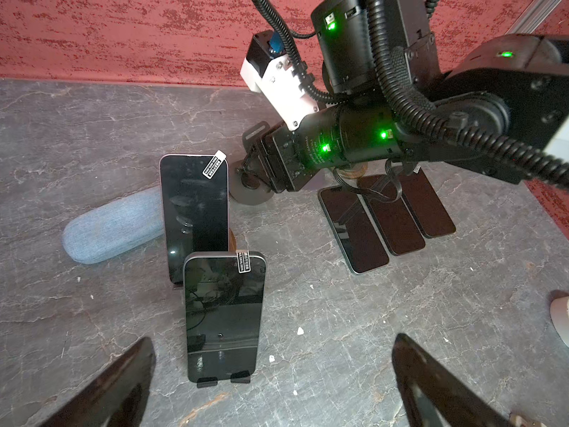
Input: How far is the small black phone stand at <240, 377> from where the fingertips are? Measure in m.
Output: 0.208m.
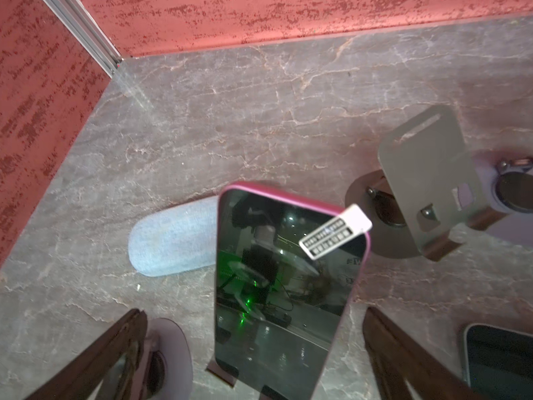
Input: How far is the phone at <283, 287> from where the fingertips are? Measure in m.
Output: 0.030m.
